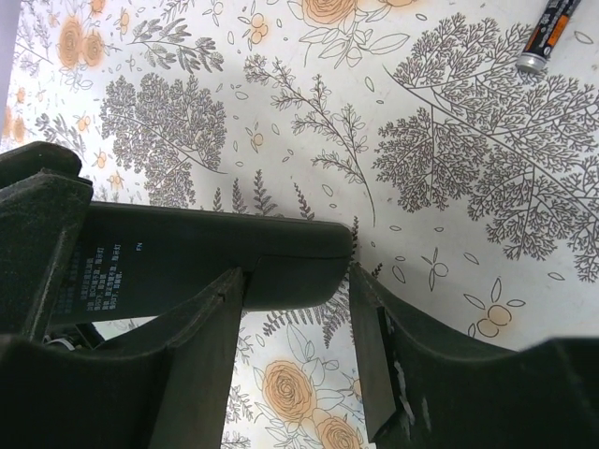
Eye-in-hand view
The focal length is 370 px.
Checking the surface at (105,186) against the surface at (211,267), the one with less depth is the surface at (211,267).
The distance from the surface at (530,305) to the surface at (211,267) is one hundred thirty-five millimetres.
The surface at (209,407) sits ninety-three millimetres from the camera.
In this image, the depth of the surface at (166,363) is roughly sixty-four millimetres.
